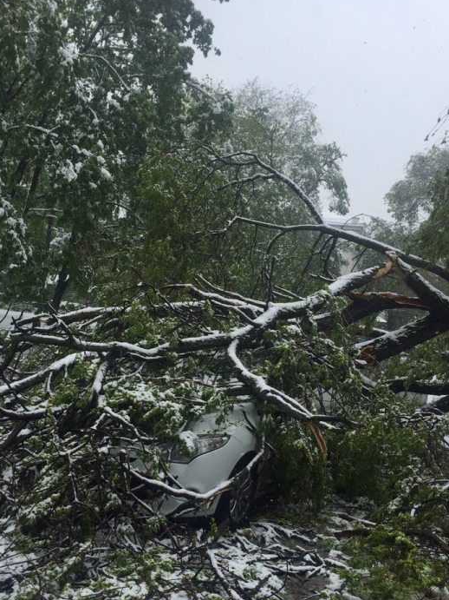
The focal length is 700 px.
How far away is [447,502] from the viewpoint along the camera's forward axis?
16.1 feet

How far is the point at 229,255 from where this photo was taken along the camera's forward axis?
8.65 meters

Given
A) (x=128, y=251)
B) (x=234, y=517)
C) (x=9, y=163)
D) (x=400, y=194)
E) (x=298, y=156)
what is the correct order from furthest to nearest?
(x=400, y=194), (x=298, y=156), (x=9, y=163), (x=128, y=251), (x=234, y=517)

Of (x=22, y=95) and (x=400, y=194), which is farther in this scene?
(x=400, y=194)

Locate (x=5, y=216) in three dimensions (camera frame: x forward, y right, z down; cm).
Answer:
(1450, -456, -173)

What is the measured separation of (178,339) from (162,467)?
3.82 ft

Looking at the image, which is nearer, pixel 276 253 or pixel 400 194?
pixel 276 253

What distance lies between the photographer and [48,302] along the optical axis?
608cm

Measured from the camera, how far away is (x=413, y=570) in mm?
4503

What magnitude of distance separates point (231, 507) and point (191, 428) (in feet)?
2.30

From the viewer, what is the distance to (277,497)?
6.02m

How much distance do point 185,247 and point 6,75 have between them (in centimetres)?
998

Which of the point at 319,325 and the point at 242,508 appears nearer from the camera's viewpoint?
the point at 242,508

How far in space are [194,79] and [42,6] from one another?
15.2ft

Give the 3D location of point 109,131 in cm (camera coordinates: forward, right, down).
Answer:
(1527, -250, -364)

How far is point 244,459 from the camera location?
5.46 m

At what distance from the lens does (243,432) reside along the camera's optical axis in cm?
544

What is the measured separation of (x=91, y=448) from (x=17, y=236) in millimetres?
10817

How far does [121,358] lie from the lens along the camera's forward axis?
17.8ft

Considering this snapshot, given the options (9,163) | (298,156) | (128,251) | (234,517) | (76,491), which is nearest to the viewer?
(76,491)

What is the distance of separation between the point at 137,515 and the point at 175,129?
14.1 meters

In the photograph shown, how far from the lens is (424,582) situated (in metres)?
4.58

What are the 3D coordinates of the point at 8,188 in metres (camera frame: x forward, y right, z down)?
(15.52, -4.82, -2.46)
